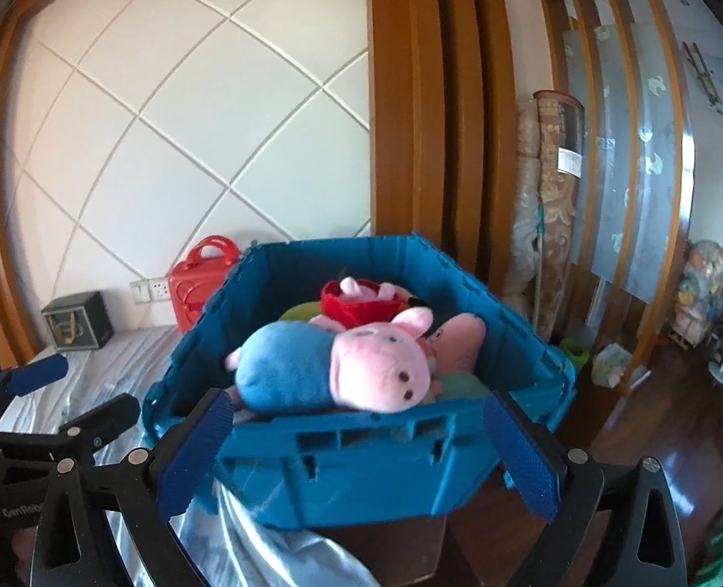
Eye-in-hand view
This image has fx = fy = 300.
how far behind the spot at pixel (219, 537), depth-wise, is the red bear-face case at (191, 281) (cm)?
43.0 cm
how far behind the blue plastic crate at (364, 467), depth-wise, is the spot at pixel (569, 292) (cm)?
87.0 cm
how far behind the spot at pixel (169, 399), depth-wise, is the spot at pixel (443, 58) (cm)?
44.7 cm
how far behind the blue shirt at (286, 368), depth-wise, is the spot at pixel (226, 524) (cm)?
9.1 cm
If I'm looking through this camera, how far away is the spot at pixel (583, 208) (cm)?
95.4 cm
